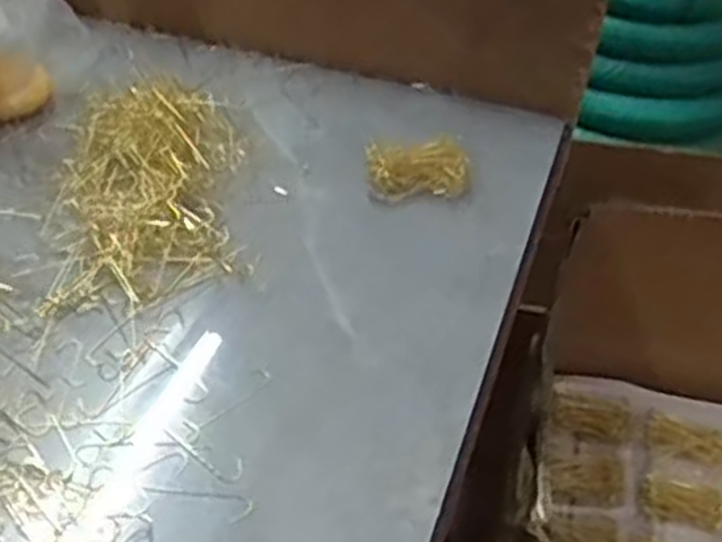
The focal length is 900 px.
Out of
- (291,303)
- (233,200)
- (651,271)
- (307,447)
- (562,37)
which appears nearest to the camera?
(307,447)

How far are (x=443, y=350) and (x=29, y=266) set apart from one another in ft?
0.862

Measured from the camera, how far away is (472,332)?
55.9cm

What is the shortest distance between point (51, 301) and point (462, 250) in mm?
265

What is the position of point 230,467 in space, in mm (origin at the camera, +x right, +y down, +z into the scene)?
(-67, 100, 459)

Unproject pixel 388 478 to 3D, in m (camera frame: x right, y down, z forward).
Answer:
(0.014, 0.106, 0.462)

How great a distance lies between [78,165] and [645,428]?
0.534 metres

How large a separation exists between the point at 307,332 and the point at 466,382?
97mm

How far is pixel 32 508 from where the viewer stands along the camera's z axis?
0.434m

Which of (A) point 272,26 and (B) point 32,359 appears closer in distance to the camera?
(B) point 32,359

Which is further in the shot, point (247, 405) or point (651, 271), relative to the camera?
point (651, 271)

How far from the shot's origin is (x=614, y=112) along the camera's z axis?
1.734m

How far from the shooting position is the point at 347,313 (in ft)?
1.797

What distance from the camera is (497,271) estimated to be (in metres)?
0.600

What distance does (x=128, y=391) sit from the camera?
492 mm

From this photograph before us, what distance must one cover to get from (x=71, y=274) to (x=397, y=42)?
1.334 ft

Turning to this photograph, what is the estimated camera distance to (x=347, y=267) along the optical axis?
1.904 feet

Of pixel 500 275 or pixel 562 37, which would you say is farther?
pixel 562 37

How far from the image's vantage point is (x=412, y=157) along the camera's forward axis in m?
0.643

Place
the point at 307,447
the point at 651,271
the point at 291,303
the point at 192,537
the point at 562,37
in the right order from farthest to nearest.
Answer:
the point at 651,271
the point at 562,37
the point at 291,303
the point at 307,447
the point at 192,537

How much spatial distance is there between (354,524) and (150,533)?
0.323 ft

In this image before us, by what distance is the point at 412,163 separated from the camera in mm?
641

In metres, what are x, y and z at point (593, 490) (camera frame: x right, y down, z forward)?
(0.197, 0.185, 0.768)
